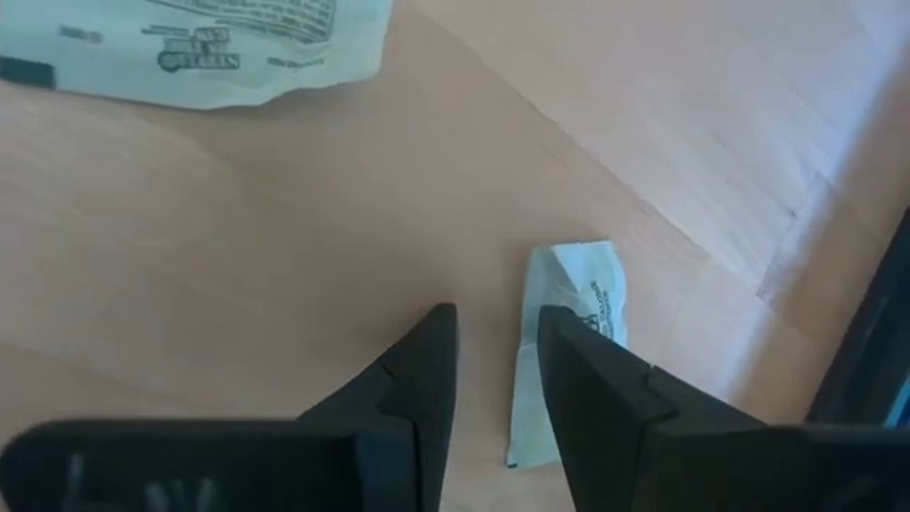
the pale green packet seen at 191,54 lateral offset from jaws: Left by 2.1 inches
